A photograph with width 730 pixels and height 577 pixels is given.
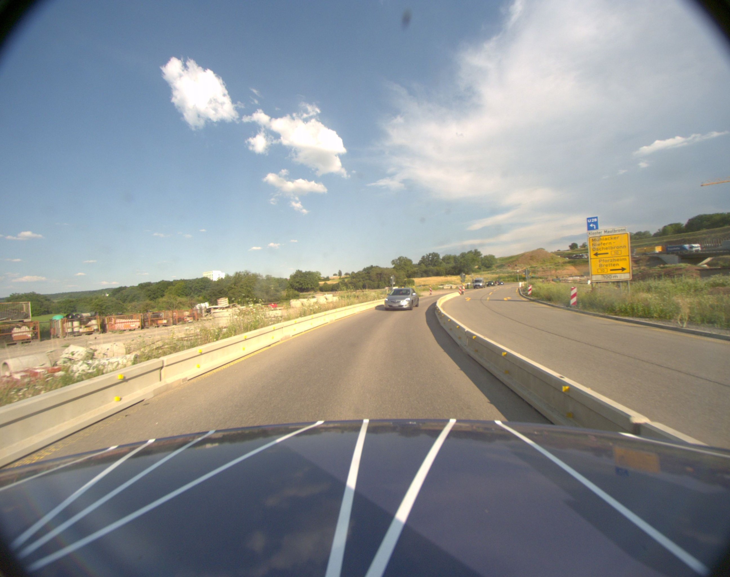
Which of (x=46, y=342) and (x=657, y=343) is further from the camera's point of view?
(x=46, y=342)

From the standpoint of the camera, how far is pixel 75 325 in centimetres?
1316

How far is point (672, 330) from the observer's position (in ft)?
26.8

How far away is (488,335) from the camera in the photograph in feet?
27.9

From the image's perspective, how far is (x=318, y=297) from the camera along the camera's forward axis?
108 ft

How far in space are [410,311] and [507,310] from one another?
5796 millimetres

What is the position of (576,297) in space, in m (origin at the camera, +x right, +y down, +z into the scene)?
(11.89, 0.37, 14.48)

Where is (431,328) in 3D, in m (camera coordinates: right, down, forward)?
(2.49, 1.43, 9.86)

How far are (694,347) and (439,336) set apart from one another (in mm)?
6212

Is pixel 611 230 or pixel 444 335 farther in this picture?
pixel 611 230

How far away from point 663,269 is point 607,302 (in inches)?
3271

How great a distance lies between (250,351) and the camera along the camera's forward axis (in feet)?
20.5

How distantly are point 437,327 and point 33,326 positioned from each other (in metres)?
19.1

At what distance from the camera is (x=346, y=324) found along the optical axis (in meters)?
11.5

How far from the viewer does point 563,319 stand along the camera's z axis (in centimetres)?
1158

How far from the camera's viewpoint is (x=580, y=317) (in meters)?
12.0

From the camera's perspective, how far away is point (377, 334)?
904cm

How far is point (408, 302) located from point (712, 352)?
12099 mm

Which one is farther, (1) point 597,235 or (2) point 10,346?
(1) point 597,235

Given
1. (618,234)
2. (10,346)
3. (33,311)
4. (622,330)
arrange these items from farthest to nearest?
(618,234) → (33,311) → (10,346) → (622,330)

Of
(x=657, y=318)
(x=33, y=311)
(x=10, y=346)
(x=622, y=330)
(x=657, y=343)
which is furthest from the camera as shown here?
(x=33, y=311)

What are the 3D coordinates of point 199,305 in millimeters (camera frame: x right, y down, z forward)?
(-13209, 1099, 20337)

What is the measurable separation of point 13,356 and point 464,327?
17.0 meters
